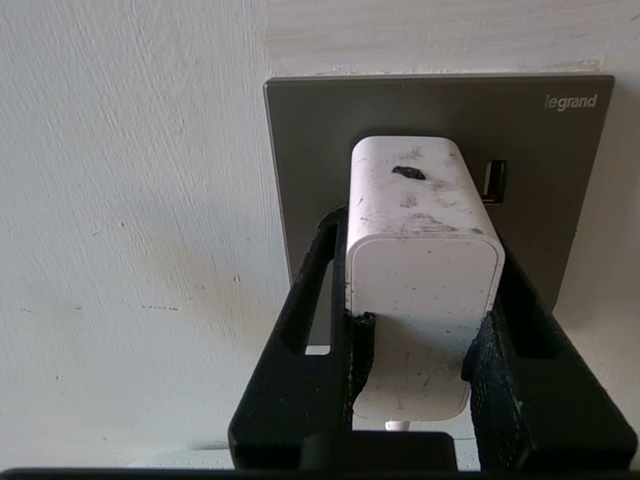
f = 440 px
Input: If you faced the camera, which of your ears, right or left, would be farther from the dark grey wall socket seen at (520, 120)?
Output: right
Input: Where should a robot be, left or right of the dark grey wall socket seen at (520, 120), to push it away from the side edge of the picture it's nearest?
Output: right
